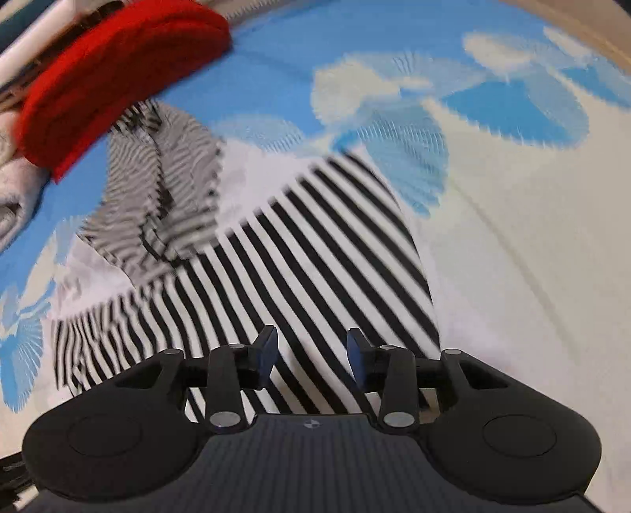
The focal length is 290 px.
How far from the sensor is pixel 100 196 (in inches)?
15.97

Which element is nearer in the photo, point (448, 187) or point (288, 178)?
point (448, 187)

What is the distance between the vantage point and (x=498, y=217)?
22.3 centimetres

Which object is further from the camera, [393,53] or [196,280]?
[393,53]

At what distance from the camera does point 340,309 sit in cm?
22.4

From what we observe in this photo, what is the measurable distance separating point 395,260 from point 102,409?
0.713ft

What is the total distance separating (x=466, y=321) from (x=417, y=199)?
0.117 m

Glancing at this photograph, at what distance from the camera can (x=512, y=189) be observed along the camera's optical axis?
0.758 feet

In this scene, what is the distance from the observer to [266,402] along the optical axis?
202 mm

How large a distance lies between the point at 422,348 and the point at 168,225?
282 millimetres

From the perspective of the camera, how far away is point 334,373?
0.667ft

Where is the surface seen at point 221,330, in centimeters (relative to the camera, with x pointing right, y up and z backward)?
(-8.0, -5.6, -24.1)

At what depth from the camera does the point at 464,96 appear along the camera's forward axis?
0.303 m

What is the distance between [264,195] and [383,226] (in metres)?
0.123

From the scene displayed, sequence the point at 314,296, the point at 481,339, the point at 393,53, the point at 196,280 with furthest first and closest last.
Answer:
the point at 393,53, the point at 196,280, the point at 314,296, the point at 481,339

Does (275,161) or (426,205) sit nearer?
(426,205)

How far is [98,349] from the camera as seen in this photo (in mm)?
259

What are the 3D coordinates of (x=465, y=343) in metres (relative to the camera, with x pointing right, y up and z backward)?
(0.109, -0.057, -0.188)

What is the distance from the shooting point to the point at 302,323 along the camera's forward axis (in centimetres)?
22.6

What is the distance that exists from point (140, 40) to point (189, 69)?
0.153 metres

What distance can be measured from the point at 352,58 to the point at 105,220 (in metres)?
0.454

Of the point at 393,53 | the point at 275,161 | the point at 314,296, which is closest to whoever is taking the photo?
the point at 314,296

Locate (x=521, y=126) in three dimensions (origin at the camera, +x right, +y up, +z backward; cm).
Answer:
(25.0, 16.6, -26.1)
